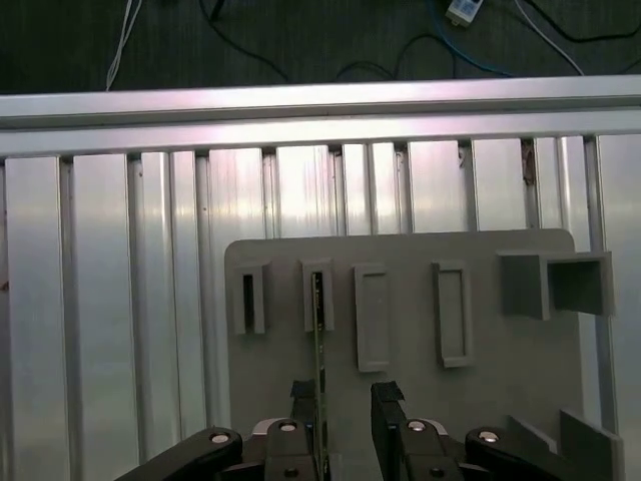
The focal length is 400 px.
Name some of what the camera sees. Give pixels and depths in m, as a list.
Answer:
- grey fixture plate (411, 252): 0.230 m

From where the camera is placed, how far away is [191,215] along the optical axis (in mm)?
236

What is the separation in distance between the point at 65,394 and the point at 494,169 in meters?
0.288

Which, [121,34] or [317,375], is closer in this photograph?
[317,375]

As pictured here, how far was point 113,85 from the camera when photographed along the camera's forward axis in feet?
3.488

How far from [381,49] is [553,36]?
502 mm

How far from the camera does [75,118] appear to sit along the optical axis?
23.5 cm

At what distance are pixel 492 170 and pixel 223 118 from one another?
169 mm

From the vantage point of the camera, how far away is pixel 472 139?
0.244 meters

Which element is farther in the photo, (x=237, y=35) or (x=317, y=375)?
(x=237, y=35)

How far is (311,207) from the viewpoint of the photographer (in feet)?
0.781

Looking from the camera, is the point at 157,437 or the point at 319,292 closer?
the point at 319,292

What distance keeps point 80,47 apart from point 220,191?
3.742ft

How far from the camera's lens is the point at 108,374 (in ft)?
0.754

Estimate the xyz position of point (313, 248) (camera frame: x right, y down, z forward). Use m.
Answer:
(-0.003, 0.001, 0.229)

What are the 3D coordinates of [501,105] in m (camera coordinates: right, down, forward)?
(0.115, -0.089, 0.248)

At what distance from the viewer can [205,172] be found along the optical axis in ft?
0.784

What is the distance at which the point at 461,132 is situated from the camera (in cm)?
24.2
